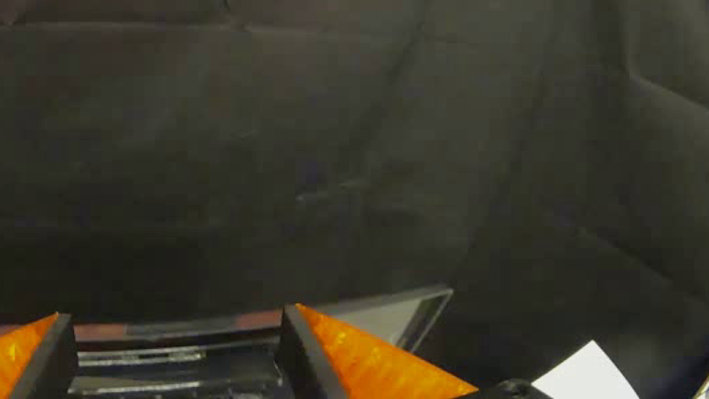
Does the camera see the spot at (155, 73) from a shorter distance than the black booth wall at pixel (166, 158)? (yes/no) Yes
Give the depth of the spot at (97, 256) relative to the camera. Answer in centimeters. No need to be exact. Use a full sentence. The estimated depth of the spot at (97, 256) from the camera is 71 centimeters.
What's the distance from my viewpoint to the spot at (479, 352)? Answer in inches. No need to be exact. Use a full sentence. The z-distance from the camera to the spot at (479, 352) is 47 inches.
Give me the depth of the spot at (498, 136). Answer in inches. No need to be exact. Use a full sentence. The spot at (498, 136) appears at a camera distance of 38 inches.
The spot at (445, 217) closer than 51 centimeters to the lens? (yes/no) No
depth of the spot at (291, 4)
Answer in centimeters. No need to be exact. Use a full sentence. From the viewpoint of this photo, the spot at (291, 4) is 60 centimeters away.
